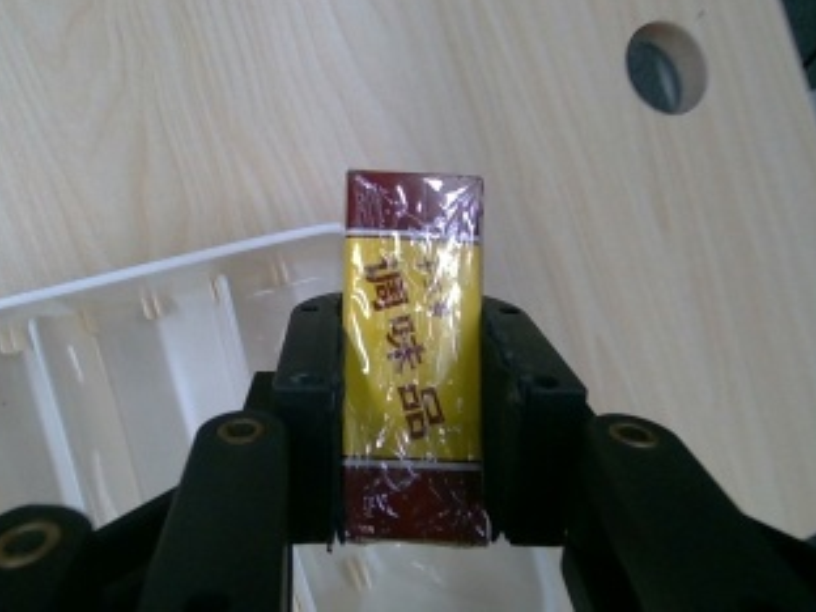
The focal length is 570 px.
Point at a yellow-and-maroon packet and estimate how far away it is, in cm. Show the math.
Location: (414, 213)
Endpoints: (415, 173), (415, 540)
Apparent span = 540 - 173 = 367 px
Real span ≈ 5.8 cm
Depth = focal length · real span / apparent span = 570 · 5.8 / 367 = 9.0 cm
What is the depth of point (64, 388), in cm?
21.7
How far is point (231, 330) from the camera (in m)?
0.231
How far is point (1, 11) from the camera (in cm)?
22.6
